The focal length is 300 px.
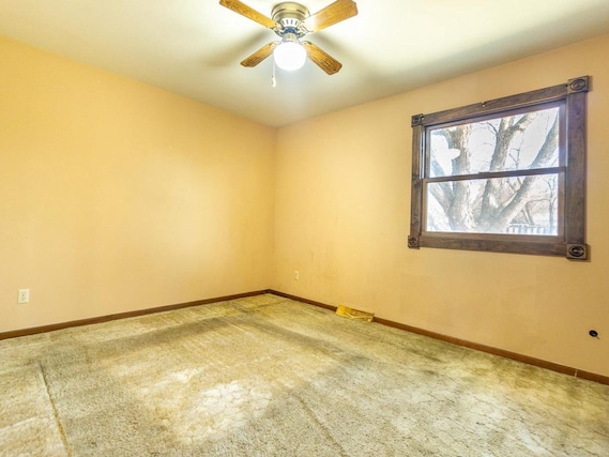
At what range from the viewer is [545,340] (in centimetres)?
236

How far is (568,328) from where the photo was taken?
89.3 inches

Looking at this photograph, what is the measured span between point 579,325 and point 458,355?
88 centimetres

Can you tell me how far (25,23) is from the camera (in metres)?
2.37

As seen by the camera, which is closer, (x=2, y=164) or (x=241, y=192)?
(x=2, y=164)

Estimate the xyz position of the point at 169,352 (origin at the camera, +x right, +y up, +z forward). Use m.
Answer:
(-1.07, -0.99, 2.45)

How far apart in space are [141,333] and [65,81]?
7.94ft

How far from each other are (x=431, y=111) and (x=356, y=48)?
105 cm

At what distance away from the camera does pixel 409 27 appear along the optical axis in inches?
87.6

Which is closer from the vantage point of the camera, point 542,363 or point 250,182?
point 542,363

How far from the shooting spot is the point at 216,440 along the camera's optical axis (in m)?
1.46

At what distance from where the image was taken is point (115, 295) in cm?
319

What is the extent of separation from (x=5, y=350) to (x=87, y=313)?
0.66 m

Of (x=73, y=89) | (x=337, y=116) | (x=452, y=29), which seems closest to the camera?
(x=452, y=29)

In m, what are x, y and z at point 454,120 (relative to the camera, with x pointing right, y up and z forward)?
(1.44, 1.04, 2.89)

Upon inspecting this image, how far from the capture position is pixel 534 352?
2.40m

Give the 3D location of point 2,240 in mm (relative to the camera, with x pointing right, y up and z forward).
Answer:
(-2516, -98, 2597)

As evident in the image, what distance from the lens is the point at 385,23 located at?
219 cm

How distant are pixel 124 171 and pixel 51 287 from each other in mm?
1271

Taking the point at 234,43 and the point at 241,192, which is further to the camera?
the point at 241,192

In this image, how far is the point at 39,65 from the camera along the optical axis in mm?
2726

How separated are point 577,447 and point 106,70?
4498 millimetres

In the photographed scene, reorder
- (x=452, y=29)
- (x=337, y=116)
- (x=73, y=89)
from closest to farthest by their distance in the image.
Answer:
1. (x=452, y=29)
2. (x=73, y=89)
3. (x=337, y=116)
